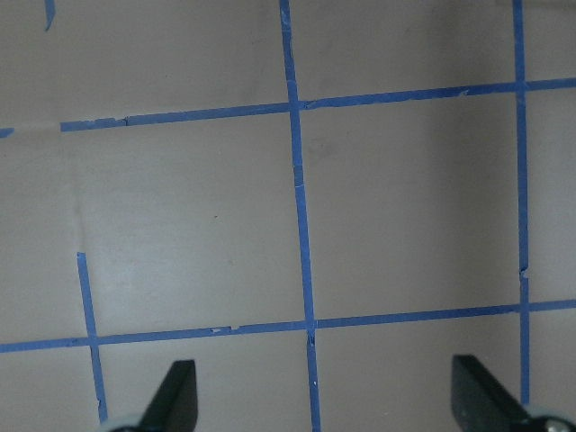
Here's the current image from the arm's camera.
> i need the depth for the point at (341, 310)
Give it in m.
0.47 metres.
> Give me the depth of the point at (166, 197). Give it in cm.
46 centimetres.
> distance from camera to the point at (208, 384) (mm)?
482 millimetres.
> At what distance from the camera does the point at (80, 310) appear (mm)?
472 millimetres.
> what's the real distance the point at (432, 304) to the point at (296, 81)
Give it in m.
0.29 metres.
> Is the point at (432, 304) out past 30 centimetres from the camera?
Yes.
